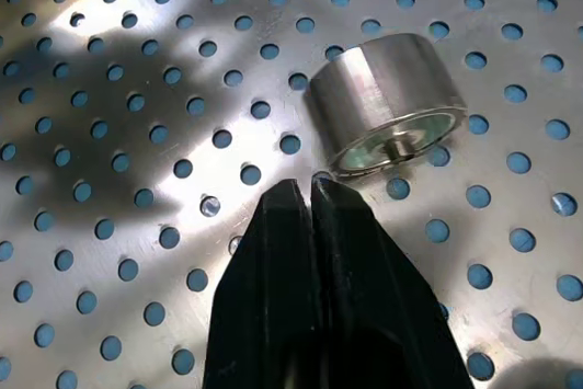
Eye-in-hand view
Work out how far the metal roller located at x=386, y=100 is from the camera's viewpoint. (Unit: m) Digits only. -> 0.098
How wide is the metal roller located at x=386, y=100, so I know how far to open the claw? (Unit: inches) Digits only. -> 1.3
